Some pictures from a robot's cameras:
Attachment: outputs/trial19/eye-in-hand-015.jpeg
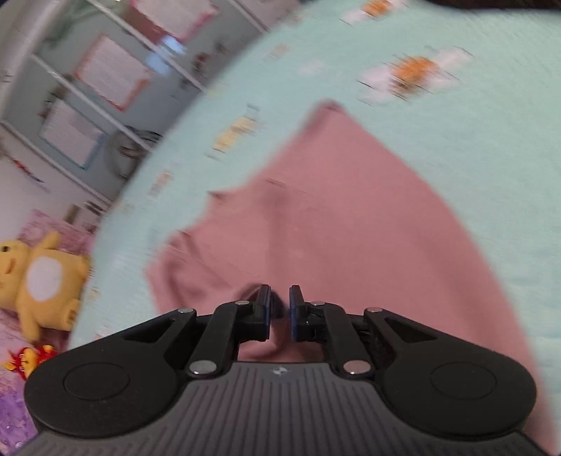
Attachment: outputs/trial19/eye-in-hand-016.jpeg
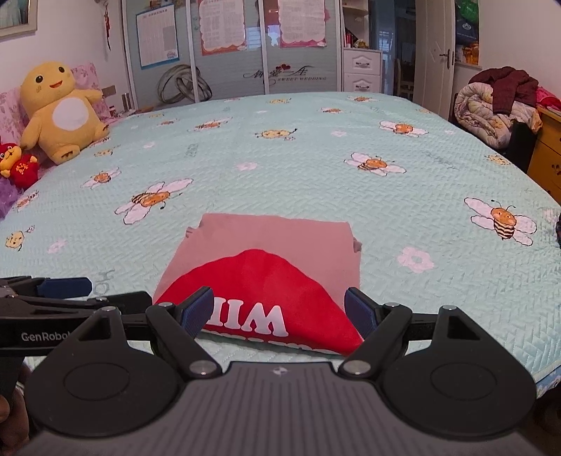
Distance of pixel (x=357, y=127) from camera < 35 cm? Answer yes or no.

no

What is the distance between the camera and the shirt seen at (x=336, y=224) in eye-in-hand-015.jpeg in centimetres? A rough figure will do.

22

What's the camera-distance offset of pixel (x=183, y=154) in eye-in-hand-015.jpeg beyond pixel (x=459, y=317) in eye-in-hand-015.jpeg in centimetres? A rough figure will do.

56

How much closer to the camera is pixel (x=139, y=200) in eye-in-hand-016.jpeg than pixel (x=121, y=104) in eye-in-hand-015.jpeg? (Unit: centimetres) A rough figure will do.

111

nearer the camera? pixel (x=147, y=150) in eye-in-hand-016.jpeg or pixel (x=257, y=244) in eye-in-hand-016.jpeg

pixel (x=257, y=244) in eye-in-hand-016.jpeg

